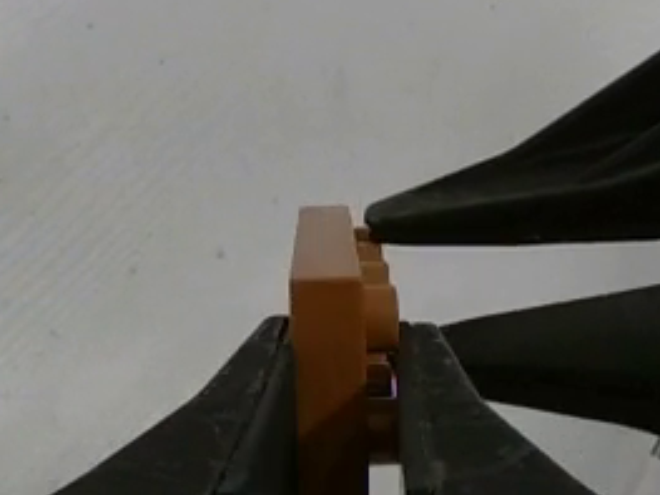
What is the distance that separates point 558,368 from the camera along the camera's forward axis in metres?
0.158

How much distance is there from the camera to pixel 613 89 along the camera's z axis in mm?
175

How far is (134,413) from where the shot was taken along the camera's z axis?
332 millimetres

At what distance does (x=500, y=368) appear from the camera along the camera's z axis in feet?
0.530

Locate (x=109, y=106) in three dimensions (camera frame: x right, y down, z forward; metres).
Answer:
(-0.075, -0.048, 0.339)

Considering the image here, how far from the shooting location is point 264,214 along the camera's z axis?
1.225ft

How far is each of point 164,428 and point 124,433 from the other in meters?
0.238

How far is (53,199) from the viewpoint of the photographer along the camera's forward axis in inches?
12.75

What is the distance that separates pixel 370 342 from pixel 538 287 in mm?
343

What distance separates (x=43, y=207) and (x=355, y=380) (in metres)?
0.216

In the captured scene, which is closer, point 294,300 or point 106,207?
point 294,300

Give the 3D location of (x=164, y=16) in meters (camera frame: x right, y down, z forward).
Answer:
(-0.059, -0.083, 0.356)

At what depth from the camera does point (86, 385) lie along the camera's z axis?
32.4cm

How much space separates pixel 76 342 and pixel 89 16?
4.36 inches

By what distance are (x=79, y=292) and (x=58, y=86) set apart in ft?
0.224

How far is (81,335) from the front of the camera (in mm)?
324

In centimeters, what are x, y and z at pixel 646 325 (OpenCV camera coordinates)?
(5.5, 1.4, 16.9)

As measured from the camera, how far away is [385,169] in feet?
1.354

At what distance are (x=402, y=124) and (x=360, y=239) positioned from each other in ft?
0.867
